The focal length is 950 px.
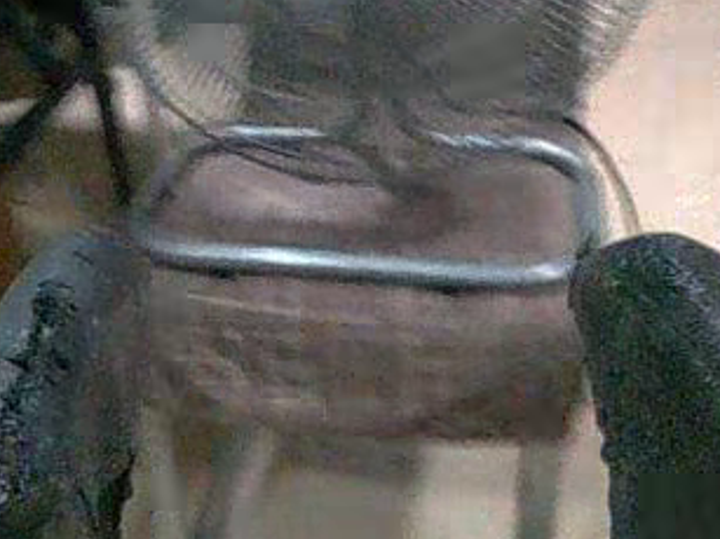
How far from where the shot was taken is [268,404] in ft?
2.357

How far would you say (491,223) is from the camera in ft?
2.353

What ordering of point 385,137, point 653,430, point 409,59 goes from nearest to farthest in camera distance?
point 653,430 < point 409,59 < point 385,137

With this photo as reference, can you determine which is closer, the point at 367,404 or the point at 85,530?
the point at 85,530

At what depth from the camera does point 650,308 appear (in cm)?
8.5

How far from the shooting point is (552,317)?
0.643m

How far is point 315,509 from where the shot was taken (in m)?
0.994

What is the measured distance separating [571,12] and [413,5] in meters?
0.098

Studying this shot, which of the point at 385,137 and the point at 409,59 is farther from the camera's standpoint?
the point at 385,137

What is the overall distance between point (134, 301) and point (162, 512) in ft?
2.718

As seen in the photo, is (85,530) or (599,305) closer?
(85,530)

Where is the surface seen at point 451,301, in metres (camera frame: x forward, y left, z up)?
(0.659, -0.062, -0.021)

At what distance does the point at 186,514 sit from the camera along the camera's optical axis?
0.894 meters

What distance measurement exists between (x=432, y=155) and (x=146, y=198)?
24.6 centimetres

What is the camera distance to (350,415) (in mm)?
700

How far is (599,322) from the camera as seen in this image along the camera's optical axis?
0.319 ft

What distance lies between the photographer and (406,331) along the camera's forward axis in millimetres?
655

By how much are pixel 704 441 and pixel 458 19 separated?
0.556m

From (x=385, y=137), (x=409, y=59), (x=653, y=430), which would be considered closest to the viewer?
(x=653, y=430)

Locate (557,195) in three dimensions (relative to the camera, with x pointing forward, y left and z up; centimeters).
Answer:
(74.0, -15.0, 5.7)

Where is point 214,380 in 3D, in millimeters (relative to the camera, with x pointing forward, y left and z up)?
(721, 110, -83)

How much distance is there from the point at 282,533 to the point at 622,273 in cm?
92.4

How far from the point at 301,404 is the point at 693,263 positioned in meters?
0.633
